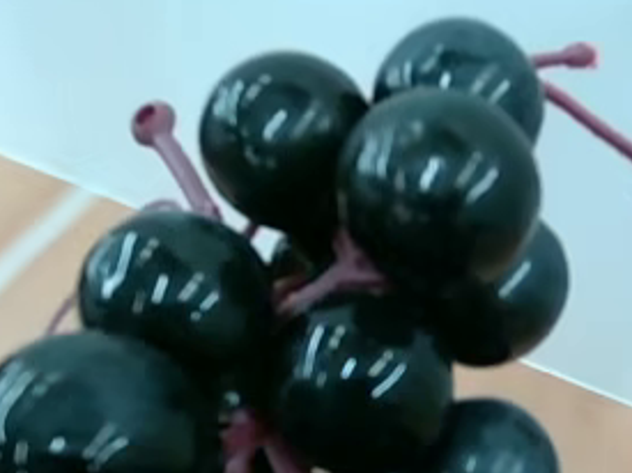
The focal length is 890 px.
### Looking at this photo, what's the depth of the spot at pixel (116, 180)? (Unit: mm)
The camera is 622 millimetres from the spot at pixel (116, 180).

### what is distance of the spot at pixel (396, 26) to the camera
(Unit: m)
It's 0.378 metres away.

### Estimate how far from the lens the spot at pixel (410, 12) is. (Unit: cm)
I'd say 36.9 centimetres.

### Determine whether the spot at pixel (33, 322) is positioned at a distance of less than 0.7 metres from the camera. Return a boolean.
true

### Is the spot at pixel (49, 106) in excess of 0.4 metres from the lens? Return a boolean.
true

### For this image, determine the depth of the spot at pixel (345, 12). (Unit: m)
I'd estimate 0.392 metres.

